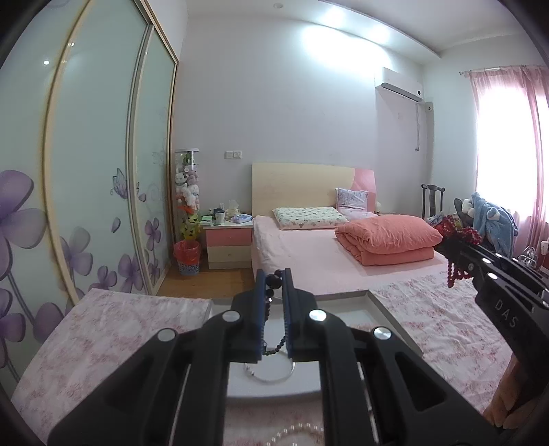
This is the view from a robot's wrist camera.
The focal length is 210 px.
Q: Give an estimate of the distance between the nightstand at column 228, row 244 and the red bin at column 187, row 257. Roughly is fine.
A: 0.4 m.
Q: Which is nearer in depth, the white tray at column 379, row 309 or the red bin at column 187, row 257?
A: The white tray.
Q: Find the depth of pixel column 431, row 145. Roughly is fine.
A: 2.4 m.
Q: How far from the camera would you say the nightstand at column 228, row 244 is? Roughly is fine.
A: 2.0 m.
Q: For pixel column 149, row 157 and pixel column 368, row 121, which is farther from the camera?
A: Pixel column 368, row 121.
